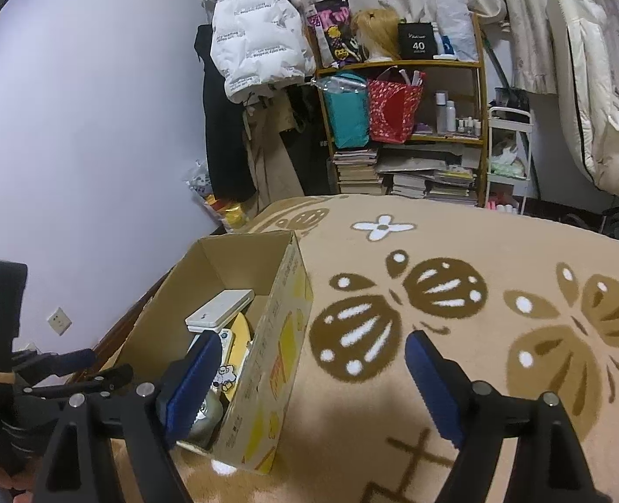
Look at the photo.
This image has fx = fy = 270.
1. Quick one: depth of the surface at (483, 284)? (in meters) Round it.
0.31 meters.
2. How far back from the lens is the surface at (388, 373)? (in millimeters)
255 millimeters.
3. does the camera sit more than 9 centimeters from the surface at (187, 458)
Yes.
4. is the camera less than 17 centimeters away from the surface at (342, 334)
No.
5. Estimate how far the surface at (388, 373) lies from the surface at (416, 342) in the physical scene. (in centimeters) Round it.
19 centimeters.
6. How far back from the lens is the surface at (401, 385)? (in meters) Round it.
0.24 meters.
